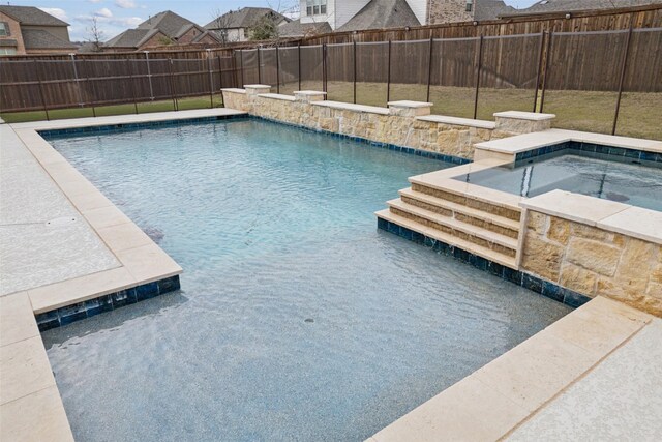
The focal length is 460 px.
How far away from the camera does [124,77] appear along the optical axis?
1599cm

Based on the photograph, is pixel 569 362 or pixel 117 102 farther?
pixel 117 102

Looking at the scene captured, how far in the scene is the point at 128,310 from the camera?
12.3 ft

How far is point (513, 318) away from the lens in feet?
11.7

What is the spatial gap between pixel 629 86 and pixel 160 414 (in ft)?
42.9

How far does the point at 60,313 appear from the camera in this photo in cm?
348

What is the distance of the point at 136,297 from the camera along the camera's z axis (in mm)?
3836

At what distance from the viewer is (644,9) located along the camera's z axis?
1129 cm

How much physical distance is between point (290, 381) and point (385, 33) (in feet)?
48.7

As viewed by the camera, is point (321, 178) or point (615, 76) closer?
point (321, 178)

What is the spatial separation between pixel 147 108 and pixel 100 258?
46.1ft

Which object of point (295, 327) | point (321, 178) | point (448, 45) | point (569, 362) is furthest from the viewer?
point (448, 45)

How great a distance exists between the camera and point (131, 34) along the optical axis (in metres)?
49.3

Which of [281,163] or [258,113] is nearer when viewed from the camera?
[281,163]

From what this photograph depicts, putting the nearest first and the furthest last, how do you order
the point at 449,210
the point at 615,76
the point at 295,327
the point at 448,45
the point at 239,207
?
the point at 295,327 → the point at 449,210 → the point at 239,207 → the point at 615,76 → the point at 448,45

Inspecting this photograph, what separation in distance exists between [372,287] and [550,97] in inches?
434

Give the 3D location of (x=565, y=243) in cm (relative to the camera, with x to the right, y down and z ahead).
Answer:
(189, 18, 371)

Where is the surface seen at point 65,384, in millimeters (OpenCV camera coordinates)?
(-1667, 1027, 2889)

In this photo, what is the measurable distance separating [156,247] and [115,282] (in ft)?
2.32

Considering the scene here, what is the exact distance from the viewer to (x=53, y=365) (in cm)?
306

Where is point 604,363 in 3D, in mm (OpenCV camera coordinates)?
(1575, 822, 2646)

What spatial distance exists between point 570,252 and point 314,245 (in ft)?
8.08

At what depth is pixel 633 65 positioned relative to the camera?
11.0 meters
